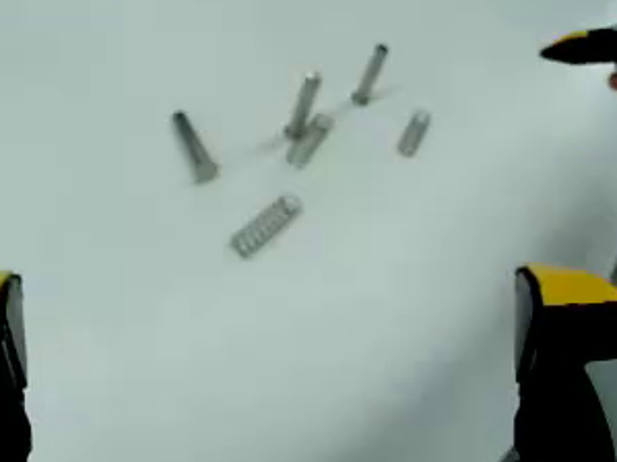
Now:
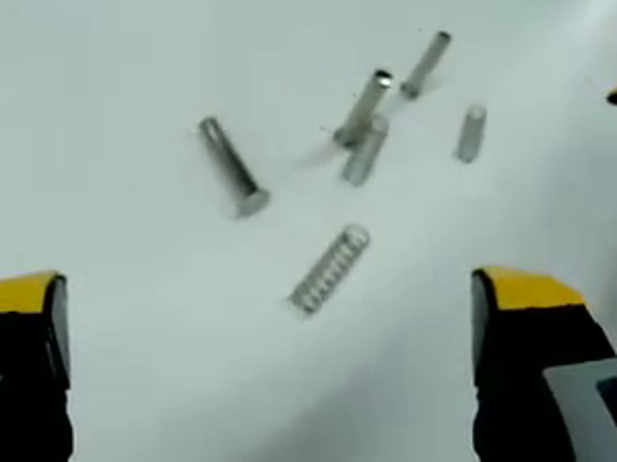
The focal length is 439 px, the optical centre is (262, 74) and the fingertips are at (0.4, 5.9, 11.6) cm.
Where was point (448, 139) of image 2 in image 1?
[392, 136]
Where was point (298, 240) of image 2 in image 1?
[241, 203]
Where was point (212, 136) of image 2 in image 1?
[180, 125]
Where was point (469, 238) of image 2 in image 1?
[402, 214]
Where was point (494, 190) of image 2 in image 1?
[433, 178]
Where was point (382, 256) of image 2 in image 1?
[317, 224]
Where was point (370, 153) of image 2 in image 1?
[313, 143]
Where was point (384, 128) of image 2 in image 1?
[329, 125]
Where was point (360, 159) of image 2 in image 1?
[302, 148]
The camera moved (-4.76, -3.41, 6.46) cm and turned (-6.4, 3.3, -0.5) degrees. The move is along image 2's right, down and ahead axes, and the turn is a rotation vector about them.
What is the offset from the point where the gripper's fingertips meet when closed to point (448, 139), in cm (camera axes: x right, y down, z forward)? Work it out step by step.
Same point in image 1: (392, 136)
Lens distortion: too large to triangulate
Depth by eye ≈ 29.7 cm
Right of the camera ≈ 13.6 cm
Down from the camera ≈ 4.7 cm
From the fingertips = (right, down, depth) - fingertips = (13.6, 4.7, 29.7) - (0.4, 5.9, 11.6) = (13.2, -1.2, 18.1) cm
Between the fingers? no
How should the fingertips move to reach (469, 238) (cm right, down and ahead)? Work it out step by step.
Same point in image 1: (402, 214)
Lens distortion: too large to triangulate
Depth by eye ≈ 23.8 cm
Right of the camera ≈ 12.9 cm
Down from the camera ≈ 10.2 cm
From the fingertips = (right, down, depth) - fingertips = (12.9, 10.2, 23.8) - (0.4, 5.9, 11.6) = (12.5, 4.3, 12.2) cm
Between the fingers? no
